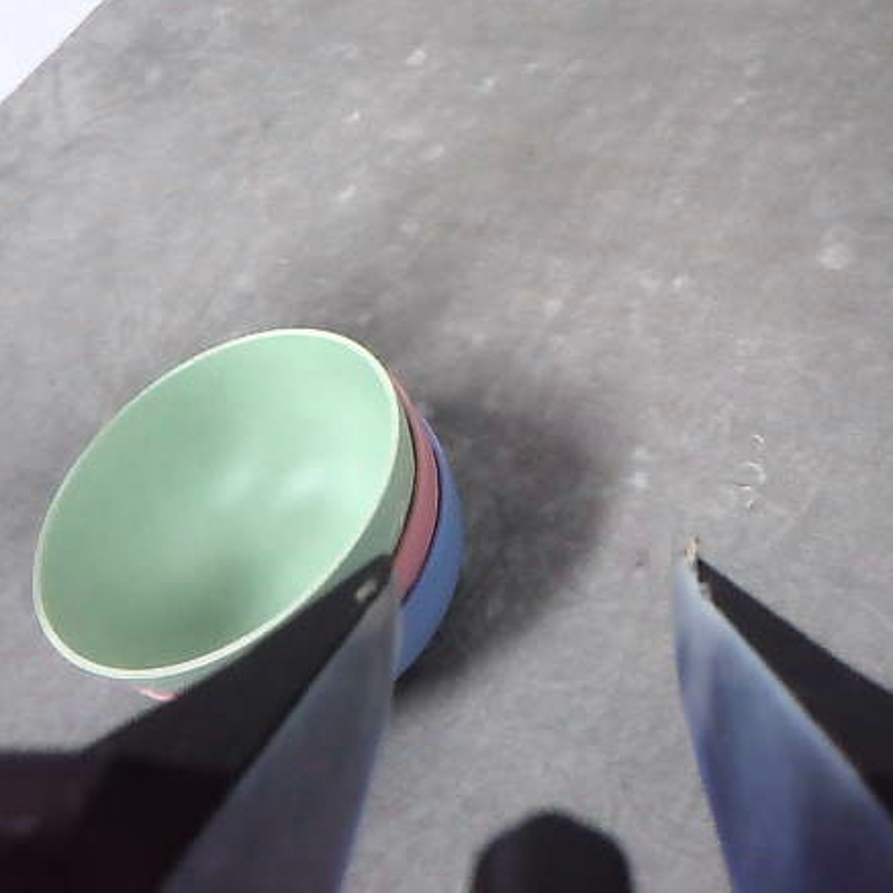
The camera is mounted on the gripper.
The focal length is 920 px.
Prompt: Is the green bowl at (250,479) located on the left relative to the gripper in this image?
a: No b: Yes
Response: b

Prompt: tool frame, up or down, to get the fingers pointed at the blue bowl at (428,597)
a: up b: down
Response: b

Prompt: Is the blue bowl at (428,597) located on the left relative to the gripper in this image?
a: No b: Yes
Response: b

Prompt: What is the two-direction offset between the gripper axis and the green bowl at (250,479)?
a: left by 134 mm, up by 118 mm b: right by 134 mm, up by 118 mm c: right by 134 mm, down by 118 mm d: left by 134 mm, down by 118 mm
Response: d

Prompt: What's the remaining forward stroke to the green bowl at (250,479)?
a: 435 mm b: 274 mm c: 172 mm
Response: b

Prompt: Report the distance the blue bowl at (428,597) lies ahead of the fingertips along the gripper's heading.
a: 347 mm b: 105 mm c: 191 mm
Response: c

